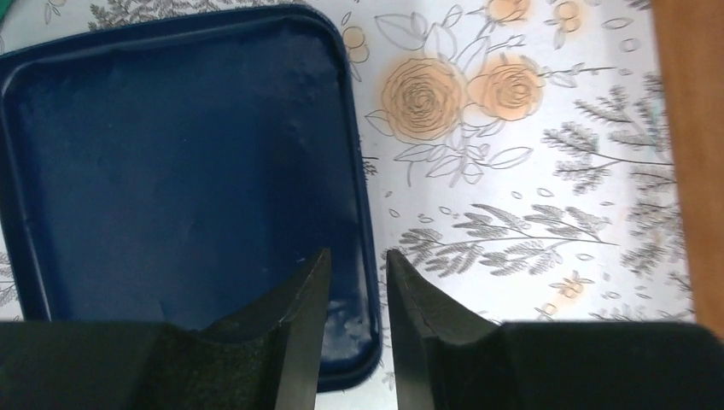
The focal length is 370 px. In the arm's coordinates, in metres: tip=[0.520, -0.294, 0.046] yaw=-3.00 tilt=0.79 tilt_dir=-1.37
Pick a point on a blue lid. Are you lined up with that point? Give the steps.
Blue lid: at (182, 178)
Going straight down, the gripper lands at: (364, 240)
Gap right in the picture ≈ -0.095 m
Gap up in the picture ≈ 0.031 m
Picture right, in the arm's axes = (cos(yaw), sin(yaw)) = (cos(-3.00), sin(-3.00)) = (-0.990, -0.141)
Picture up, in the arm's axes = (-sin(yaw), cos(yaw)) = (0.141, -0.990)
Move = gap right · picture right + gap up · picture up = -0.095 · (-0.990, -0.141) + 0.031 · (0.141, -0.990) = (0.098, -0.017) m
Target = tip + move = (0.520, -0.294) + (0.098, -0.017) = (0.618, -0.311) m
Distance to move = √(0.098² + (-0.017)²) = 0.099 m
Lined up (within 0.02 m)? 0.099 ≥ 0.02, so no
